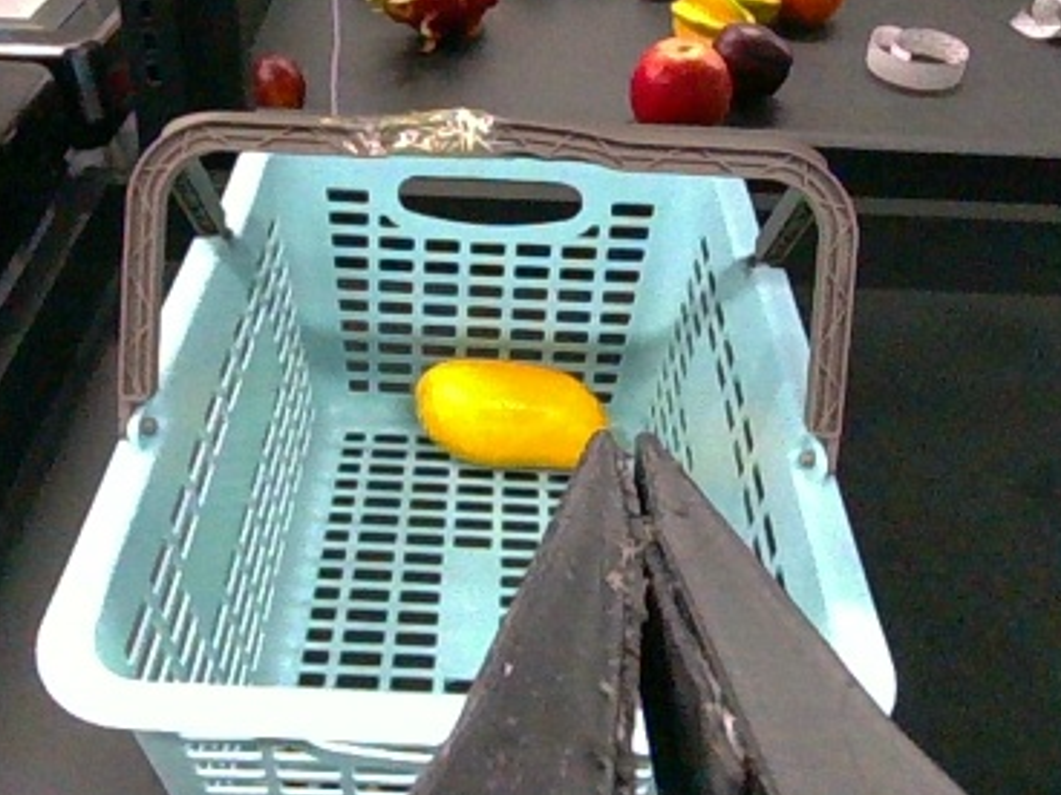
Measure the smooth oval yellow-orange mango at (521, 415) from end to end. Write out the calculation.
True size ~ 12.0 cm
Endpoints: (415, 408), (608, 422)
Size in pixels = sqrt((608 - 415)**2 + (422 - 408)**2) = 194 px
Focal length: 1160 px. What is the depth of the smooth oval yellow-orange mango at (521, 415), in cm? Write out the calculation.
Distance = focal length * true size / size in pixels = 1160 * 12.0 / 194 = 71.8 cm
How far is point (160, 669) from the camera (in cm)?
45.1
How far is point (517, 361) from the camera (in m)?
0.75
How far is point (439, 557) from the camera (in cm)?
67.3
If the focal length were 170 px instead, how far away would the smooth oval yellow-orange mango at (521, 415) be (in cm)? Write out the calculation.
Distance = focal length * true size / size in pixels = 170 * 12.0 / 194 = 10.5 cm
